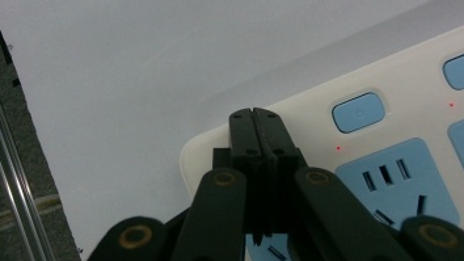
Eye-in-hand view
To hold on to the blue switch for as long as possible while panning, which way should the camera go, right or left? Right
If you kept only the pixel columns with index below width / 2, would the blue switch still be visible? No
